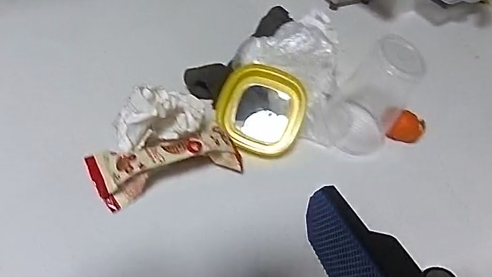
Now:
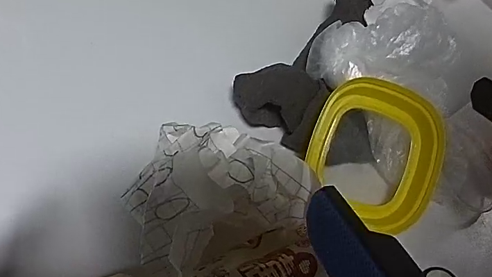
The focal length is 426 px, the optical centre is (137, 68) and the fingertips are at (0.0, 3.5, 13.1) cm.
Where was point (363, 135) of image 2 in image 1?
[260, 100]
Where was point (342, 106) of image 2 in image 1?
[244, 83]
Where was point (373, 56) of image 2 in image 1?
[268, 54]
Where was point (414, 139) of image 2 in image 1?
[291, 101]
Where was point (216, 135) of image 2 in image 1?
[161, 91]
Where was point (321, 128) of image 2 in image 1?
[227, 94]
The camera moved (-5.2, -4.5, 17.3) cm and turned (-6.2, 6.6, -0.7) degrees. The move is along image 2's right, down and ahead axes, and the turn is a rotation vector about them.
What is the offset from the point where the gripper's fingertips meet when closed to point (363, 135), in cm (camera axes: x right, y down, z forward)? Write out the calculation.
Same point in image 1: (260, 100)
Lens distortion: too large to triangulate
Depth ≈ 20.5 cm
Right of the camera ≈ 12.2 cm
Down from the camera ≈ 3.6 cm
From the fingertips = (right, down, depth) − fingertips = (12.2, 3.6, 20.5) − (0.0, 3.5, 13.1) = (12.2, 0.1, 7.4) cm
Between the fingers? no
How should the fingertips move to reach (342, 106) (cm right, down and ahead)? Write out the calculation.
Same point in image 1: (244, 83)
Lens distortion: too large to triangulate
Depth ≈ 18.8 cm
Right of the camera ≈ 9.9 cm
Down from the camera ≈ 1.8 cm
From the fingertips = (right, down, depth) − fingertips = (9.9, 1.8, 18.8) − (0.0, 3.5, 13.1) = (9.9, -1.7, 5.7) cm
Between the fingers? no
